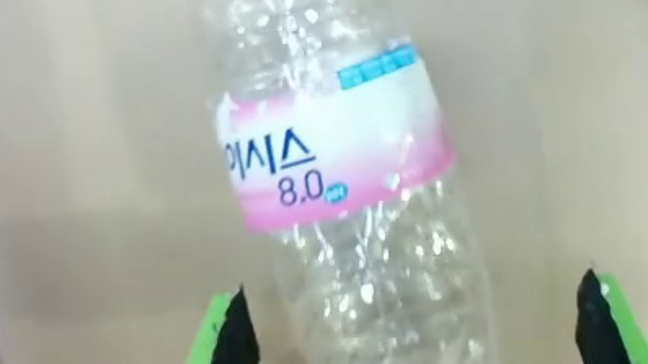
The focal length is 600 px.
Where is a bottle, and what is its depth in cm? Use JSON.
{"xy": [337, 149], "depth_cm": 13.0}
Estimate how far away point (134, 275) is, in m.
0.18
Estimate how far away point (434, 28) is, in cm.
18.2
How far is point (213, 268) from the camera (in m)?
0.19
